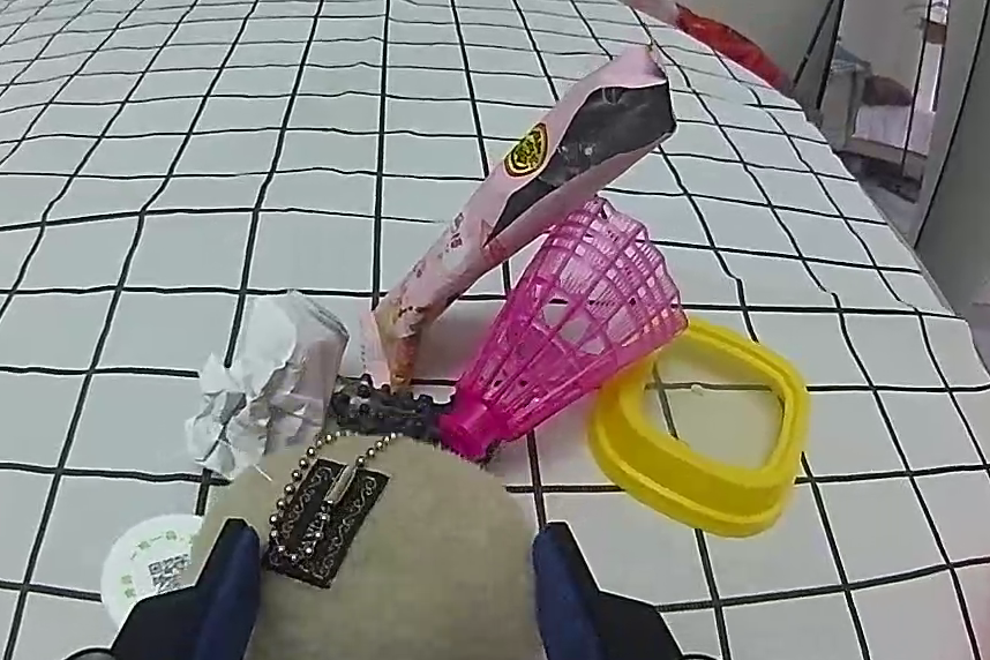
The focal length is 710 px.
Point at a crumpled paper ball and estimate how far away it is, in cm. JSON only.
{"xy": [259, 384], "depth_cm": 17.6}
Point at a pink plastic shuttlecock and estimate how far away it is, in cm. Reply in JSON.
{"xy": [570, 327], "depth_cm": 17.4}
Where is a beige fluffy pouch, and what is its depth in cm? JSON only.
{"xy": [391, 615], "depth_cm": 11.7}
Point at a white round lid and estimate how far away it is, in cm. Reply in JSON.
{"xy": [155, 569], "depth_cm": 16.1}
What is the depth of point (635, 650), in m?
0.084
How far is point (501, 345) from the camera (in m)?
0.179
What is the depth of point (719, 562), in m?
0.180
